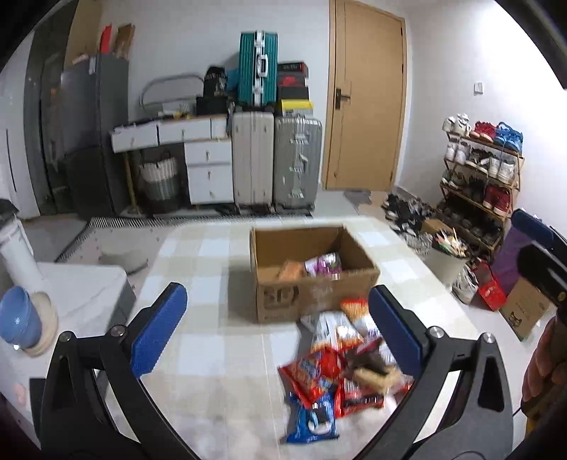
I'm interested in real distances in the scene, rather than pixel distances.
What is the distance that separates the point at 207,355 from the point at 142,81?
8.207 feet

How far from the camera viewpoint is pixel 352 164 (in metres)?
2.503

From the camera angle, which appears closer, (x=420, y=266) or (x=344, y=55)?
(x=420, y=266)

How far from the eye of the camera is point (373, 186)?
2.690 metres

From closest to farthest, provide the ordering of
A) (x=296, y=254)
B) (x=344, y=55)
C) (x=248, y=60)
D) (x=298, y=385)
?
(x=298, y=385) → (x=296, y=254) → (x=248, y=60) → (x=344, y=55)

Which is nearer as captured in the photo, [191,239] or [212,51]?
[191,239]

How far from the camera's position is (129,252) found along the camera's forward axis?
1466 mm

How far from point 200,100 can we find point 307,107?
94.9cm

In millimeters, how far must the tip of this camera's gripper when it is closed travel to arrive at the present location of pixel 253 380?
310

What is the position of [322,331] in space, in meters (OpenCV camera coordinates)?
(0.080, 0.198, 0.360)

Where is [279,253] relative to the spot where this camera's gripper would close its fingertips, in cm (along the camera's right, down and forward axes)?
(0.2, 4.3, 45.3)

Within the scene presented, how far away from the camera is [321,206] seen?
215.5 centimetres

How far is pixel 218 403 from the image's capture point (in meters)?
0.263

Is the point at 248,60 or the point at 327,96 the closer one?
the point at 248,60

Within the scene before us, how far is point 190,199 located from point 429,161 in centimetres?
272.0

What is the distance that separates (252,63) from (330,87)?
3.268 ft

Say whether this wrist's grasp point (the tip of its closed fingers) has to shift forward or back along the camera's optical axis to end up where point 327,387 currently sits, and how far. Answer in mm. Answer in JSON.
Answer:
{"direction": "forward", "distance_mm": 141}

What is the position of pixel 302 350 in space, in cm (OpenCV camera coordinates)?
(4.5, 25.0, 37.8)

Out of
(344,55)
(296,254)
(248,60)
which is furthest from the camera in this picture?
(344,55)

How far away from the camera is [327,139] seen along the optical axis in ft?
7.604

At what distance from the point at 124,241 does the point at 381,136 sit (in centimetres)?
307.3

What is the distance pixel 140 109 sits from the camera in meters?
1.722

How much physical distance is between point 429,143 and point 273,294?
2.687 metres

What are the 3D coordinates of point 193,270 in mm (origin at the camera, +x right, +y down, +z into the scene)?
(-240, 130, 567)

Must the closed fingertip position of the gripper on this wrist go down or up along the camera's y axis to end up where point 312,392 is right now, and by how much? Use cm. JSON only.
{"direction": "down", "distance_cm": 23.4}

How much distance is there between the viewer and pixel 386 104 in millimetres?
2170

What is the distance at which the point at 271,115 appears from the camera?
1.655 m
